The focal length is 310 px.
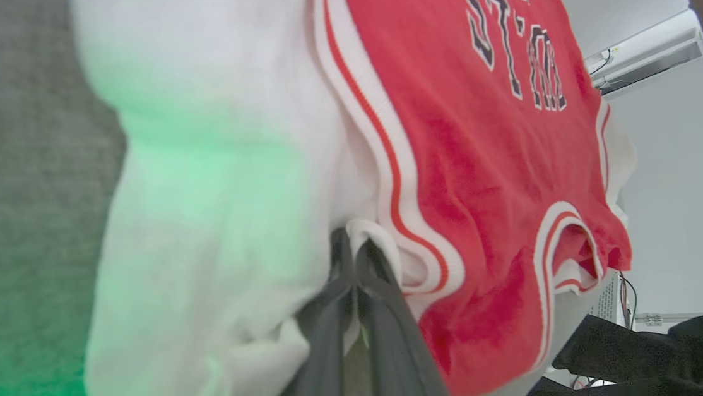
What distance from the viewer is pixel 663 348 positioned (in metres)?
0.752

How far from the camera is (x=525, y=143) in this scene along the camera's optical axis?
171 millimetres

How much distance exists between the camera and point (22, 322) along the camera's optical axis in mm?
50

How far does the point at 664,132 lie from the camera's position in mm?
1363

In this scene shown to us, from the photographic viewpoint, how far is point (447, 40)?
0.454 ft

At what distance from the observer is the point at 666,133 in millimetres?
1359

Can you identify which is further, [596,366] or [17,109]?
[596,366]

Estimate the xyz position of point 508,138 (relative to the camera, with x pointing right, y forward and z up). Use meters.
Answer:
(0.083, 0.163, 0.032)

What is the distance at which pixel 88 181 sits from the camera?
57 mm

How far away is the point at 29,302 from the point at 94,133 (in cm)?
3.2

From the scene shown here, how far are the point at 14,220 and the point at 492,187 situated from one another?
14.8 centimetres

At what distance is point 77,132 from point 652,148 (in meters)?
1.979

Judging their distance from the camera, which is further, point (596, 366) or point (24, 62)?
point (596, 366)

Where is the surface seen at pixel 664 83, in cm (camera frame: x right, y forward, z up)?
(144.3, 134.8, 52.7)

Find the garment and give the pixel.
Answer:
(457, 160)

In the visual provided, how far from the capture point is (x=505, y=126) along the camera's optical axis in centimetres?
16.1

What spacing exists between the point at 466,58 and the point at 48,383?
0.176 m

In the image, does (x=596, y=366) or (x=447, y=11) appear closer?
(x=447, y=11)
